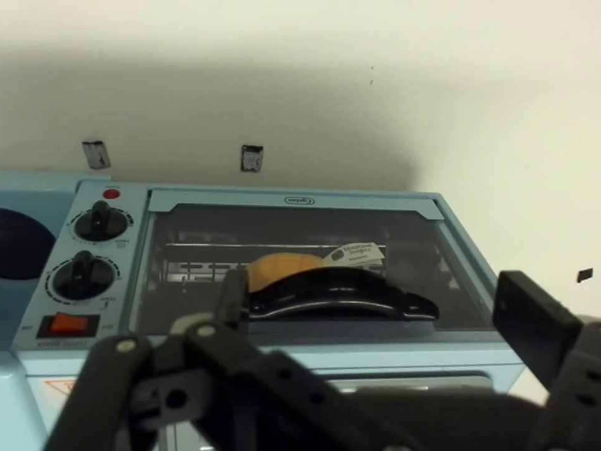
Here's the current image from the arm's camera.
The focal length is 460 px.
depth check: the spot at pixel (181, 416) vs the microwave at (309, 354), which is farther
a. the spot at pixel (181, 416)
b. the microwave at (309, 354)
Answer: b
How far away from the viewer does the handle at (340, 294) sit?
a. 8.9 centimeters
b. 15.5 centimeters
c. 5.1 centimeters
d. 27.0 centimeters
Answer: d
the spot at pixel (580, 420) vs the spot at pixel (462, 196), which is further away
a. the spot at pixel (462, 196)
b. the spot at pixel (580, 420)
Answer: a
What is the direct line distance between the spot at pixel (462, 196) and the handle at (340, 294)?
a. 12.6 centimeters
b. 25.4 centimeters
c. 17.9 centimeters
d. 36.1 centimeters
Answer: b
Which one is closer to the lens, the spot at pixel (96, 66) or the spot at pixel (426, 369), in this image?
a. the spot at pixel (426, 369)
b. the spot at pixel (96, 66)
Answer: a
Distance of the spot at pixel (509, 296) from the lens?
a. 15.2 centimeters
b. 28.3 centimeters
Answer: a
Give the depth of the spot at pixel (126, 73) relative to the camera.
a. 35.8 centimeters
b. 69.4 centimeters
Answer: a
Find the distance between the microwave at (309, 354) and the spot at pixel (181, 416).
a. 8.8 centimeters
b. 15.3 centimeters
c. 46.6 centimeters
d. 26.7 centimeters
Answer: b
